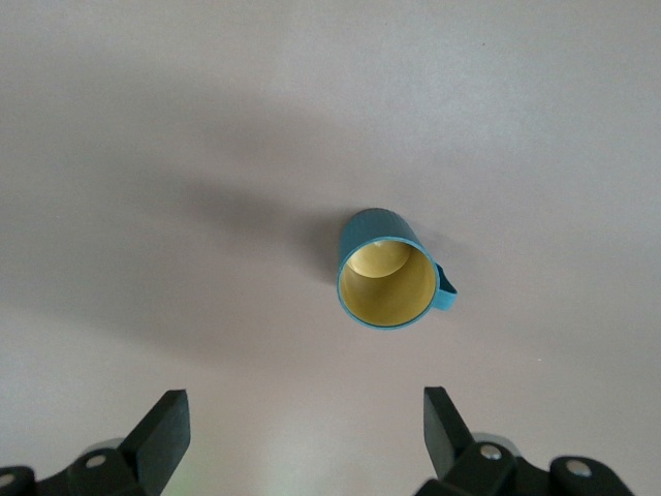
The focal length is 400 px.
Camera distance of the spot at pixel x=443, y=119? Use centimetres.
35.7
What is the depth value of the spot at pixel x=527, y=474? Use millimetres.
101
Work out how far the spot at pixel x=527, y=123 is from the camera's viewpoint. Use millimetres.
357
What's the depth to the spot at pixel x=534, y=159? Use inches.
14.5
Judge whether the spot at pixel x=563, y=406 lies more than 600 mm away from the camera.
no
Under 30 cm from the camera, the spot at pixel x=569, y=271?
no
